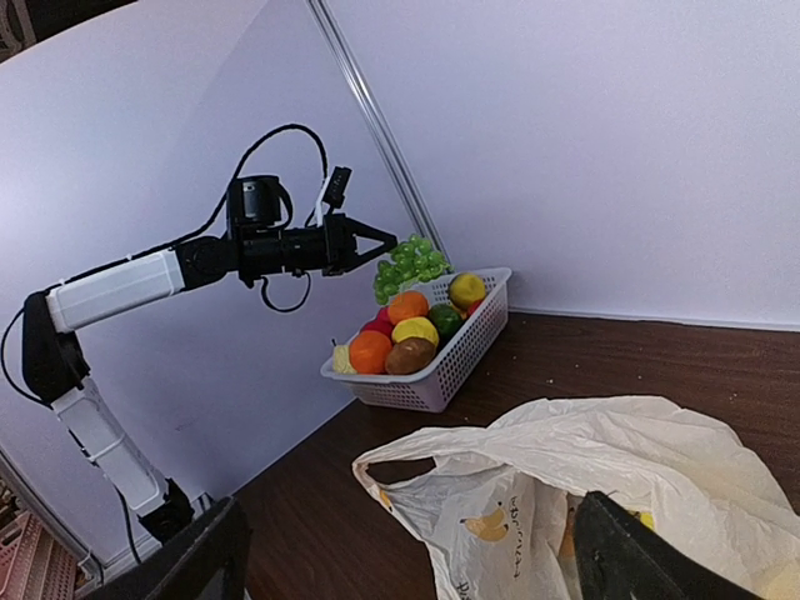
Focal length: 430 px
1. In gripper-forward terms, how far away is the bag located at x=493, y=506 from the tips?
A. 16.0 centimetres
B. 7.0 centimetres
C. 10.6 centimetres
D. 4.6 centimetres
A.
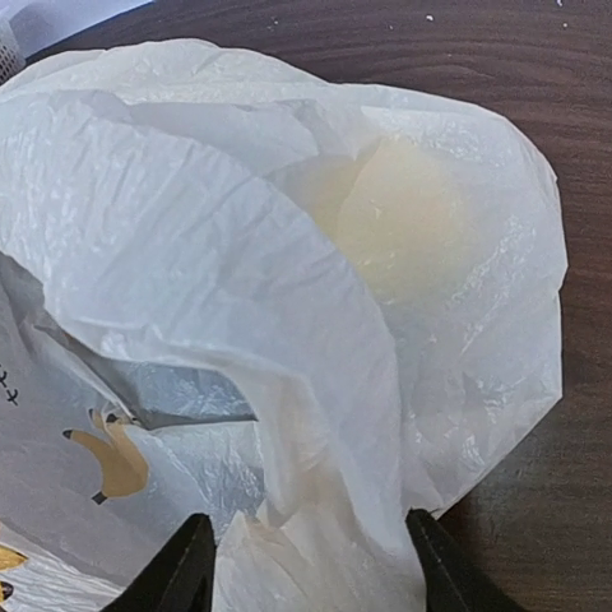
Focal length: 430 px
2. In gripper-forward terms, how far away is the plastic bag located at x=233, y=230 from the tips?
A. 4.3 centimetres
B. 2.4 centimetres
A.
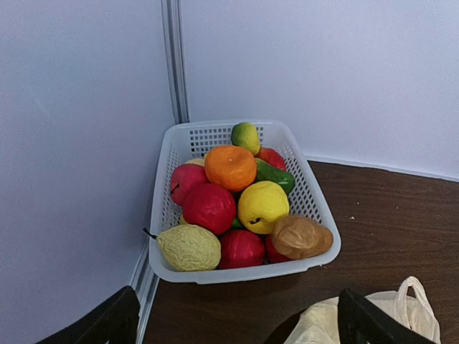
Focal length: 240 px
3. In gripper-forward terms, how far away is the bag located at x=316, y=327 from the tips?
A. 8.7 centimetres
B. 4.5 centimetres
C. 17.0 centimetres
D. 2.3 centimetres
A.
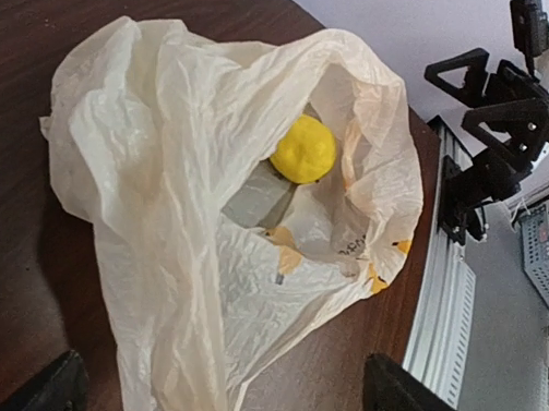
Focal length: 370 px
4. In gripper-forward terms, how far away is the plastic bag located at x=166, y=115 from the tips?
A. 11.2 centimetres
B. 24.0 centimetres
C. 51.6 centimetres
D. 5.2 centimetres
A.
